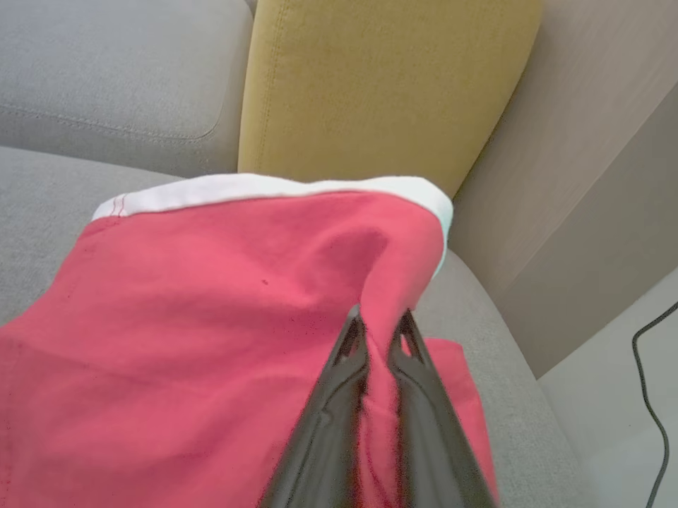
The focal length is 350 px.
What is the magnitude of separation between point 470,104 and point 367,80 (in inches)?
4.86

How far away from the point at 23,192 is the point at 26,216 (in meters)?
0.037

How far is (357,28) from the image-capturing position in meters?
0.360

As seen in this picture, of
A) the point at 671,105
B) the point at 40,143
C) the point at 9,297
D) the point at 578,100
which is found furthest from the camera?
the point at 40,143

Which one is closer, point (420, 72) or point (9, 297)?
point (9, 297)

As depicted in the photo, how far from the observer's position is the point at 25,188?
29.7 cm

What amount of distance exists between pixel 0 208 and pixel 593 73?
538 millimetres

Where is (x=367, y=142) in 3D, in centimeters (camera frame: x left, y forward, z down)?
(-3.5, 43.0, -13.3)

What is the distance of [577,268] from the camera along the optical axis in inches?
14.59

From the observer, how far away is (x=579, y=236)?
1.143ft

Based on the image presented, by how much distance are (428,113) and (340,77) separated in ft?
0.352

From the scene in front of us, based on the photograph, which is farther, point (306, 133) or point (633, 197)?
point (306, 133)

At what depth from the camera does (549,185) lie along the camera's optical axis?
1.256 ft

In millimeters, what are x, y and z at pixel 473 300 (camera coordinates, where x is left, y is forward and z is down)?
(-157, 392, 54)

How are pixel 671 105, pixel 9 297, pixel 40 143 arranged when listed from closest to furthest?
pixel 9 297
pixel 671 105
pixel 40 143

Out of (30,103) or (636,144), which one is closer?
(636,144)

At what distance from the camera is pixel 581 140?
13.77 inches

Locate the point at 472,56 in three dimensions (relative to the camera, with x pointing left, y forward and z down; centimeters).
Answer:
(-14.2, 37.5, -21.2)

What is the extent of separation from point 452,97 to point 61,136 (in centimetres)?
46.0

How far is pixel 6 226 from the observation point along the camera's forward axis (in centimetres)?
25.8

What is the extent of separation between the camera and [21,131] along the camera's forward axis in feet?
1.419

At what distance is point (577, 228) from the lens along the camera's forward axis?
0.346m

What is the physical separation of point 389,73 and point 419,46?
3.9cm
